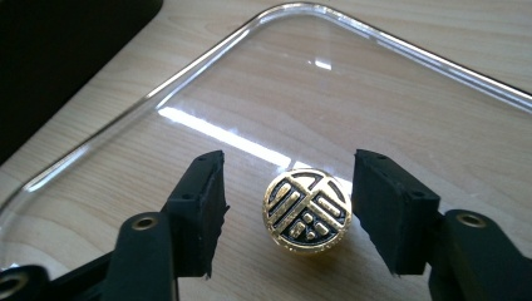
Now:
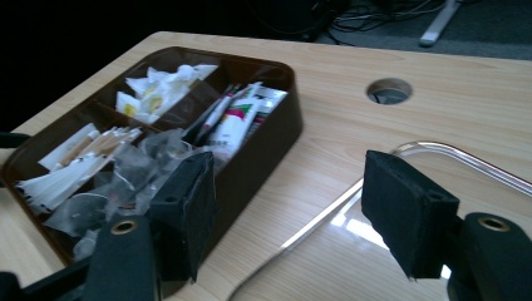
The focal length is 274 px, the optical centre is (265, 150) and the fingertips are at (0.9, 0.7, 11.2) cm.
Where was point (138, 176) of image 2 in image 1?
out of view
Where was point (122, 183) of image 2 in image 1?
out of view
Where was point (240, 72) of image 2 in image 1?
out of view
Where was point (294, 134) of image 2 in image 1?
[146, 13]
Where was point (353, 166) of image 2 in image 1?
[209, 41]
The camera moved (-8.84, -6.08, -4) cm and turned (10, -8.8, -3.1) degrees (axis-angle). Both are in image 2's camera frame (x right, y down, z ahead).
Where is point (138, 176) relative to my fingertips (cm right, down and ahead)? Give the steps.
Same point in image 1: out of view, so can't triangulate
Estimated depth ≈ 24.3 cm
Right of the camera ≈ -11.4 cm
Down from the camera ≈ 2.4 cm
From the fingertips = (right, down, depth) − fingertips = (-11.4, 2.4, 24.3) − (0.9, 0.7, 11.2) = (-12.3, 1.7, 13.1) cm
If I closed now, would that point be between the fingertips? no
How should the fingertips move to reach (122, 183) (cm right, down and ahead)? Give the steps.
Same point in image 1: out of view, so can't triangulate
Estimated depth ≈ 24.1 cm
Right of the camera ≈ -12.7 cm
Down from the camera ≈ 3.0 cm
From the fingertips = (right, down, depth) − fingertips = (-12.7, 3.0, 24.1) − (0.9, 0.7, 11.2) = (-13.6, 2.3, 12.9) cm
If I closed now, would that point be between the fingertips? no
